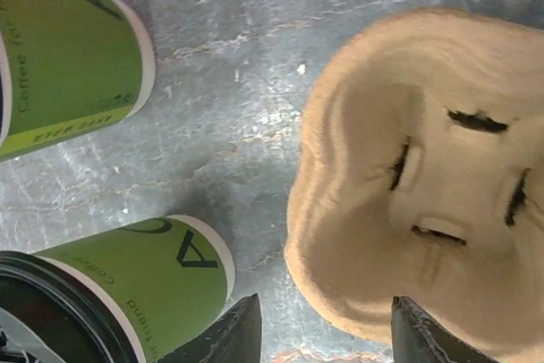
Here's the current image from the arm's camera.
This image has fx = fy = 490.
fingertip distance (the cup @ (48, 322))	0.092 metres
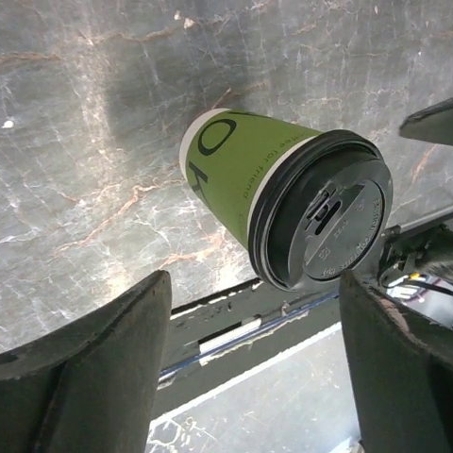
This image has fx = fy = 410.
fingertip distance (the black lid @ (320, 216))	0.059 metres
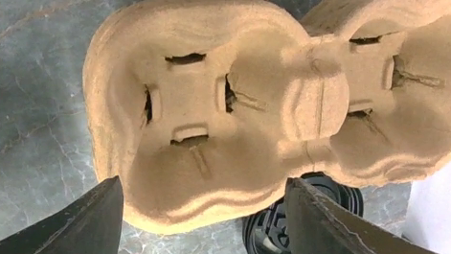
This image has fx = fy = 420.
fingertip distance (the brown pulp cup carrier)	0.068 metres
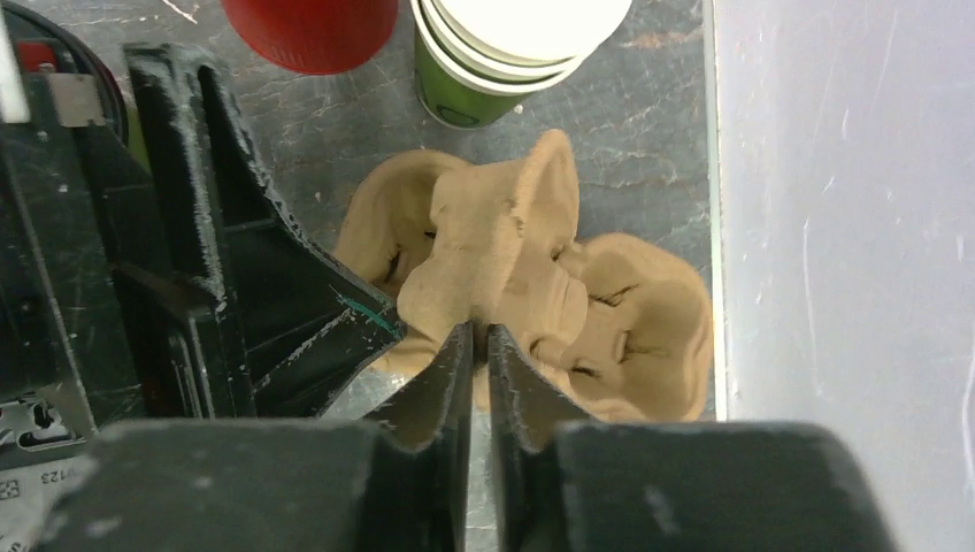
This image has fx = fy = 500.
fingertip distance (the cup @ (316, 37))	0.204 metres
